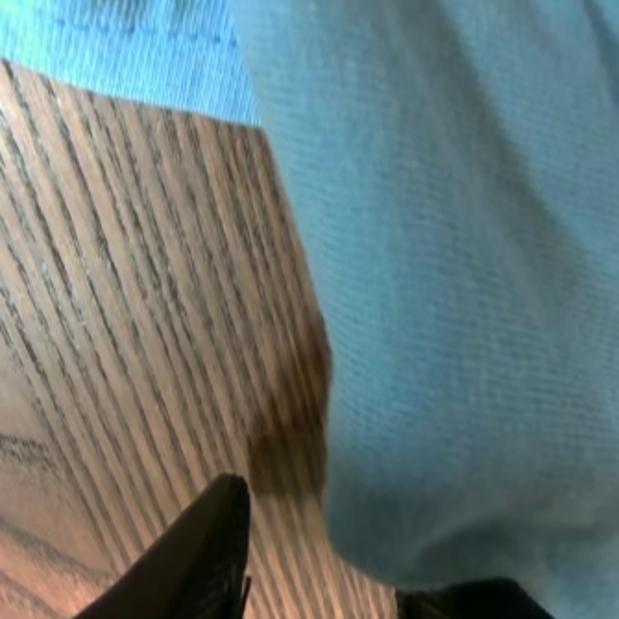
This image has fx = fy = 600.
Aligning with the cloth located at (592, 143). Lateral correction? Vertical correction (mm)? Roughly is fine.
Right 34 millimeters, then up 57 millimeters
